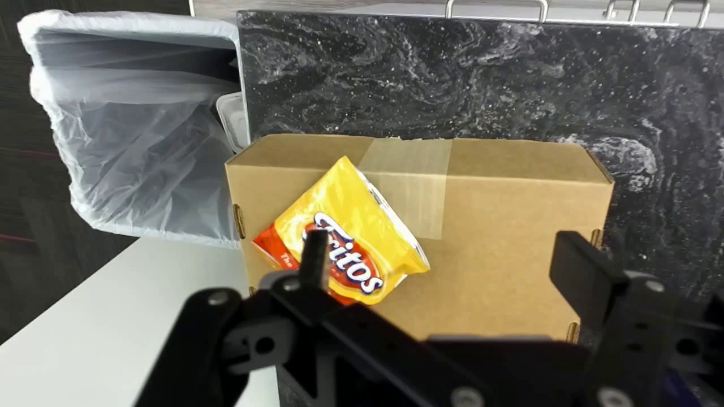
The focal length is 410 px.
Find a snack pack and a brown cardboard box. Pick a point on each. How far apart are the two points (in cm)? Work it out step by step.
Snack pack: pixel (375, 250), depth ~ 34.2 cm
Brown cardboard box: pixel (483, 195), depth ~ 33.1 cm
Gap in the image plane ~ 9.7 cm
Depth gap = 34.2 - 33.1 = 1.1 cm
Total distance = sqrt(gap in the image plane**2 + depth gap**2) = sqrt(9.7**2 + 1.1**2) = 9.8 cm
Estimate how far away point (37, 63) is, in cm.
66.1
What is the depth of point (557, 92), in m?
0.371
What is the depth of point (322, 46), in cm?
39.4
